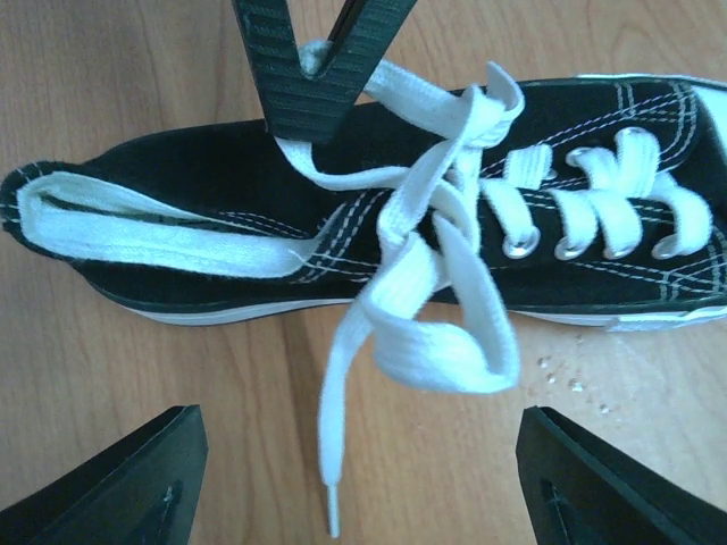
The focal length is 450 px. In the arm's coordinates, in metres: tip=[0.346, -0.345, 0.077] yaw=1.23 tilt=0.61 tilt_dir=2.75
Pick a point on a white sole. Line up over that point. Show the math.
White sole: at (652, 320)
Where the gripper would land: (355, 403)
Offset right in the image ≈ 0.094 m
Offset up in the image ≈ 0.028 m
Image right, in the arm's axes = (cos(yaw), sin(yaw)) = (cos(1.23), sin(1.23)) = (0.334, 0.942)
Image up, in the arm's axes = (-sin(yaw), cos(yaw)) = (-0.942, 0.334)
Move = offset right × image right + offset up × image up = 0.094 × (0.334, 0.942) + 0.028 × (-0.942, 0.334) = (0.005, 0.098) m
Target = tip + move = (0.346, -0.345) + (0.005, 0.098) = (0.351, -0.247) m
Distance to move = √(0.005² + 0.098²) = 0.098 m
Lined up to begin with (within 0.02 m)? 0.098 ≥ 0.02, so no
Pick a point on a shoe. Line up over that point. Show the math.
Shoe: at (586, 193)
Where the gripper would land: (355, 403)
Offset right in the image ≈ 0.061 m
Offset up in the image ≈ 0.060 m
Image right, in the arm's axes = (cos(yaw), sin(yaw)) = (cos(1.23), sin(1.23)) = (0.334, 0.942)
Image up, in the arm's axes = (-sin(yaw), cos(yaw)) = (-0.942, 0.334)
Move = offset right × image right + offset up × image up = 0.061 × (0.334, 0.942) + 0.060 × (-0.942, 0.334) = (-0.036, 0.078) m
Target = tip + move = (0.346, -0.345) + (-0.036, 0.078) = (0.310, -0.267) m
Distance to move = √((-0.036)² + 0.078²) = 0.086 m
Lined up to begin with (within 0.02 m)? 0.086 ≥ 0.02, so no
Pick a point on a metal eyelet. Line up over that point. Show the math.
Metal eyelet: at (518, 250)
Where the gripper would land: (355, 403)
Offset right in the image ≈ 0.042 m
Offset up in the image ≈ 0.044 m
Image right, in the arm's axes = (cos(yaw), sin(yaw)) = (cos(1.23), sin(1.23)) = (0.334, 0.942)
Image up, in the arm's axes = (-sin(yaw), cos(yaw)) = (-0.942, 0.334)
Move = offset right × image right + offset up × image up = 0.042 × (0.334, 0.942) + 0.044 × (-0.942, 0.334) = (-0.027, 0.054) m
Target = tip + move = (0.346, -0.345) + (-0.027, 0.054) = (0.319, -0.291) m
Distance to move = √((-0.027)² + 0.054²) = 0.060 m
Lined up to begin with (within 0.02 m)? 0.060 ≥ 0.02, so no
